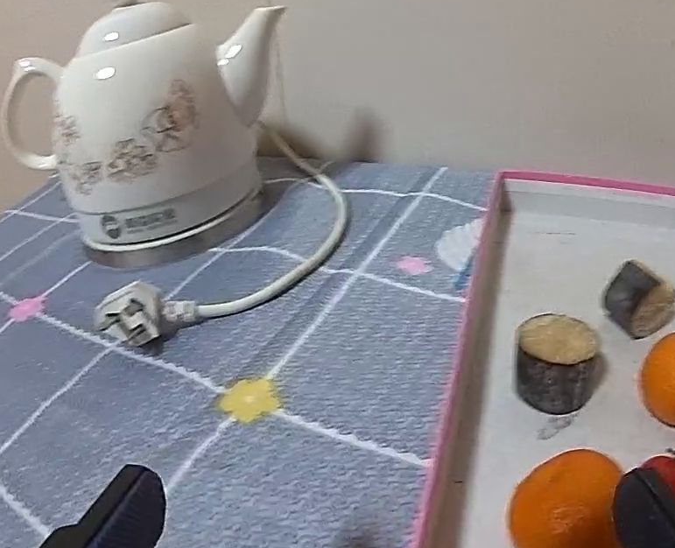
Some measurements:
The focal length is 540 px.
I'm wondering how far the point at (466, 323) is from the point at (408, 223). Report lengths in cm. Number only.
14.2
Which is at a greater distance from the camera, the point at (551, 284) or the point at (179, 536)?
point at (551, 284)
What's the as-the-crow-flies distance from the point at (179, 536) to the point at (257, 181)? Report lengths in cm. Number only.
28.9
Which is at less depth: the point at (466, 323) or the point at (257, 181)?
point at (466, 323)
What depth does the camera see the point at (236, 396) at? Report lengths in cm. Number only.
24.1
Tell me the distance from the viewpoint to the point at (408, 223). Report lengths in cm. Number only.
35.2
